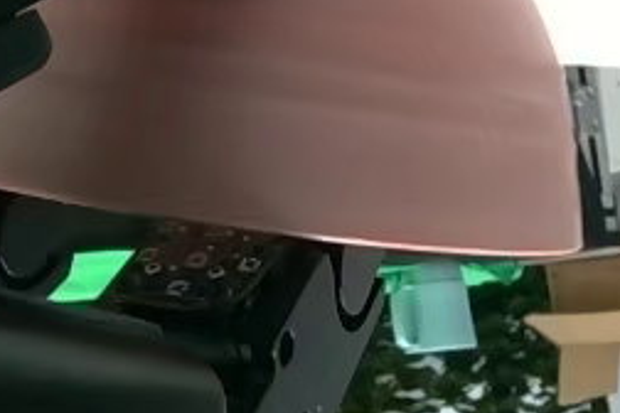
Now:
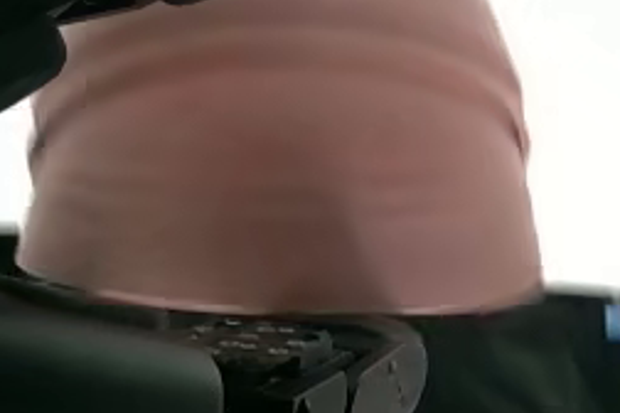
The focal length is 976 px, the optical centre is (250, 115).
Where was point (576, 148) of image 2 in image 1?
out of view
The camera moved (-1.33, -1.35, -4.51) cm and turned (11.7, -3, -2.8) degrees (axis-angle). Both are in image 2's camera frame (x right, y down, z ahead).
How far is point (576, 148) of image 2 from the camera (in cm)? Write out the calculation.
Match in image 1: out of view, so can't triangulate
Depth by eye ~ 42.7 cm
